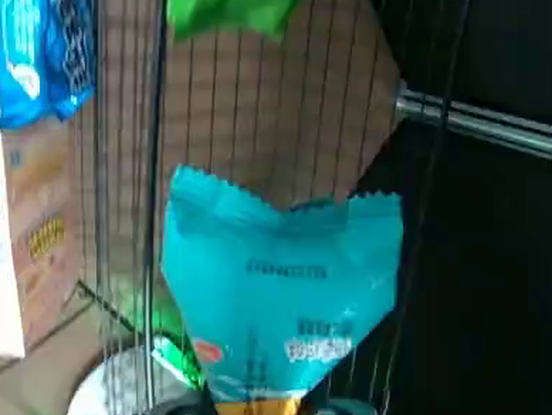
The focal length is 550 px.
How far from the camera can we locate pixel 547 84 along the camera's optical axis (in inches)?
30.01

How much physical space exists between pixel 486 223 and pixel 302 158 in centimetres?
29.7

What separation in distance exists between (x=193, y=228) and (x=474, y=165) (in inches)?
32.59

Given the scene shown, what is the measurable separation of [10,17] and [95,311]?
1.420 ft

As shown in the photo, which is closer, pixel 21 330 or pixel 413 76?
pixel 21 330

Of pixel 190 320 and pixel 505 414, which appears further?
pixel 505 414

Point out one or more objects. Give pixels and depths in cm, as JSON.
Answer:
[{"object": "cyan packet", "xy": [280, 297], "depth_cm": 13.2}]

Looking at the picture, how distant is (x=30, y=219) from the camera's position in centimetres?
36.8

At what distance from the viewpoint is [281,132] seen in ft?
2.62

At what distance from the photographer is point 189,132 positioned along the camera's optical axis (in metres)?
0.68

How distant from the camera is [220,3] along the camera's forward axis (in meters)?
0.20

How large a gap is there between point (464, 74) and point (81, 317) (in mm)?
660

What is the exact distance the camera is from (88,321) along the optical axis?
67.0 centimetres

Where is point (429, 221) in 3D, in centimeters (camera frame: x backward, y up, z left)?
(-87.4, -2.1, -24.7)

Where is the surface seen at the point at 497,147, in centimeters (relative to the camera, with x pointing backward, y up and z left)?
(-88.0, 9.9, -36.4)

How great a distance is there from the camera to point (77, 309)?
65.2cm

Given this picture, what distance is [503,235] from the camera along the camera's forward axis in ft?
2.63

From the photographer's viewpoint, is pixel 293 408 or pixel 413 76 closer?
pixel 293 408
